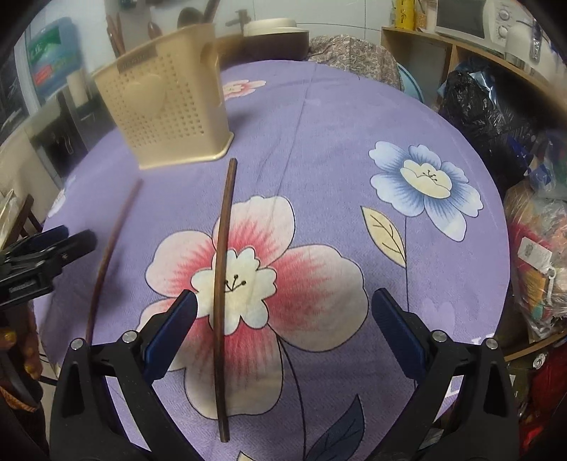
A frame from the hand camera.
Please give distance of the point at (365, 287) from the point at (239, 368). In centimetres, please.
9.5 centimeters.
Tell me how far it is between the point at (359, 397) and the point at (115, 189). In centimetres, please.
33.5 centimeters.
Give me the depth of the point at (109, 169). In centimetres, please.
26.1 centimeters.
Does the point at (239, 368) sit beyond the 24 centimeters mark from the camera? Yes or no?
No.
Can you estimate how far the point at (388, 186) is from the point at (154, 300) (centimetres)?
22.4 centimeters.
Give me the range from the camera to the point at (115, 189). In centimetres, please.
22.4 centimeters.
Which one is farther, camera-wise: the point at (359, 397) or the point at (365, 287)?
The point at (365, 287).
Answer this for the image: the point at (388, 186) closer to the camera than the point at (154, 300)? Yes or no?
No.
